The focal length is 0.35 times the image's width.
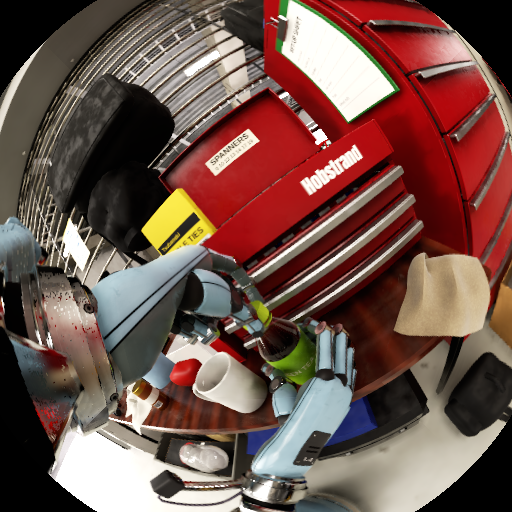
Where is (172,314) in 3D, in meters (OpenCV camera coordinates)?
(-0.038, 0.026, 0.073)

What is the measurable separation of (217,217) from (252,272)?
1.017 ft

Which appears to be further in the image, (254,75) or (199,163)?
(254,75)

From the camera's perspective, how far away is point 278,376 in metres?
0.173

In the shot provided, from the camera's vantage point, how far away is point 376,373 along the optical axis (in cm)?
15.8

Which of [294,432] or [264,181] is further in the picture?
[264,181]

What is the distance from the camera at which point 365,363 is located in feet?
0.594

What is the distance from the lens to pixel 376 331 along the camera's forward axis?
207 mm

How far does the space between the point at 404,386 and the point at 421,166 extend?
52.0 cm

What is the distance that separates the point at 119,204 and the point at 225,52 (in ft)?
14.889

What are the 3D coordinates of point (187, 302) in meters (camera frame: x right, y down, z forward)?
(-0.040, 0.027, 0.098)

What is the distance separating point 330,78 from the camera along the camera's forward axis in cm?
25.4

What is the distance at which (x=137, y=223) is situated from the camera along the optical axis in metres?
0.433

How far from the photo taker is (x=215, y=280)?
115 millimetres

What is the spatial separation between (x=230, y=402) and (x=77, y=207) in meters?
0.733

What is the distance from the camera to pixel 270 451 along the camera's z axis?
8.9cm

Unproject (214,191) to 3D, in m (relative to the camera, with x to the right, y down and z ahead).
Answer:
(-0.120, -0.186, 0.492)

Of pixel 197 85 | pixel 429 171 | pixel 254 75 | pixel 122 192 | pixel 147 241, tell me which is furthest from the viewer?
pixel 254 75

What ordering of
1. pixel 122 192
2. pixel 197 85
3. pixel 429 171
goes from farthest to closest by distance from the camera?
1. pixel 197 85
2. pixel 122 192
3. pixel 429 171

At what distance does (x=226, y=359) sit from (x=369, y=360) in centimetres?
22.1

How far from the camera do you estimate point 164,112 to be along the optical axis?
0.406 m

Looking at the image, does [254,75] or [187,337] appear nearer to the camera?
[187,337]

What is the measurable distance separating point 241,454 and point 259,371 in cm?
60.9
